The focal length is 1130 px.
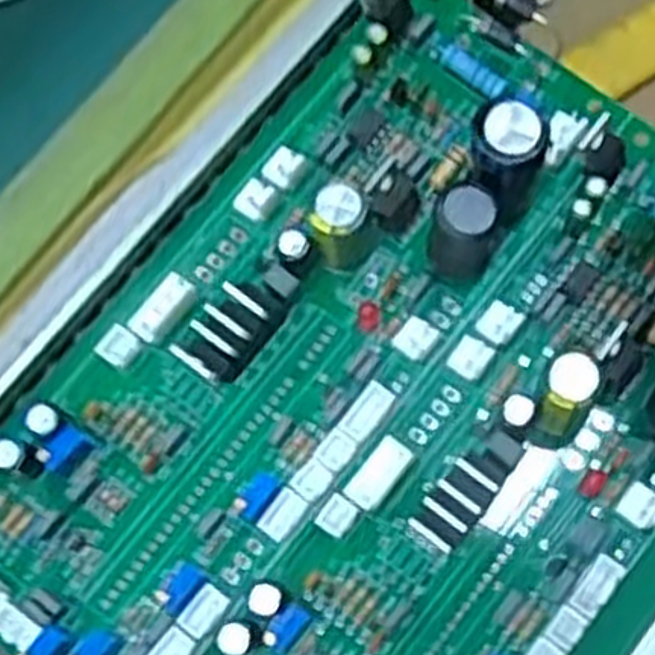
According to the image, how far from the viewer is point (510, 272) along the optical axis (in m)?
0.25

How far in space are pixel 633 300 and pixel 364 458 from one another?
68 mm

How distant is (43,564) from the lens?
23.9 centimetres

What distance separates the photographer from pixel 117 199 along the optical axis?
25.7cm

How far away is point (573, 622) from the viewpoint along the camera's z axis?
22.3cm

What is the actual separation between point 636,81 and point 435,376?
0.18 m

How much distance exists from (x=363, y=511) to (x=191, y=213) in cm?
8.1

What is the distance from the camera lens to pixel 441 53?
26.6cm

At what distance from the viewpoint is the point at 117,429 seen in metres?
0.25

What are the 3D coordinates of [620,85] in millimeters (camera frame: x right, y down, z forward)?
(98, -80, 379)

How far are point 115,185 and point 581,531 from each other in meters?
0.12

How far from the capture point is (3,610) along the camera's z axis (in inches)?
9.10

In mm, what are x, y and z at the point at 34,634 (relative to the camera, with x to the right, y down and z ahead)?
(-59, 62, 229)

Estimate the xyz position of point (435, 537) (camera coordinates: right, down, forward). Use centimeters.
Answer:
(2.3, 4.4, 23.5)

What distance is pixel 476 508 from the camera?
9.31 inches

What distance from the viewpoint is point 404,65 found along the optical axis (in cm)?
26.9

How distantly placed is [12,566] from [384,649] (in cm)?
8.0
